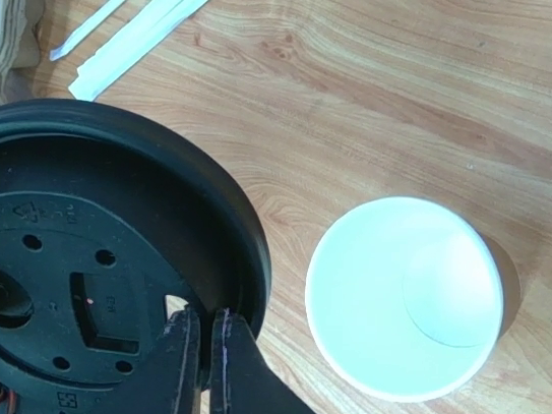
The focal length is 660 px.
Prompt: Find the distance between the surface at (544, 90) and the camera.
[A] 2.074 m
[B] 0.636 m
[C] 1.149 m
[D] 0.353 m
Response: [D] 0.353 m

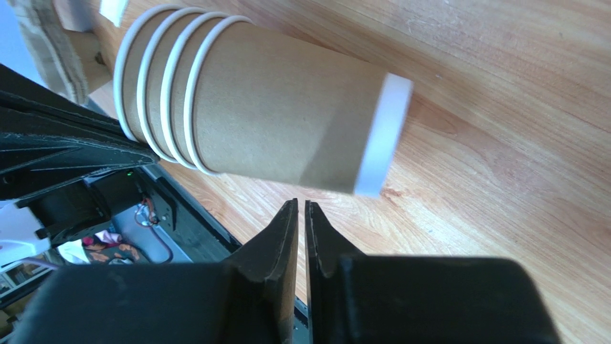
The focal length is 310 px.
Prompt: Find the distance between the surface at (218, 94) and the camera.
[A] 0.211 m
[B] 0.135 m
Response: [B] 0.135 m

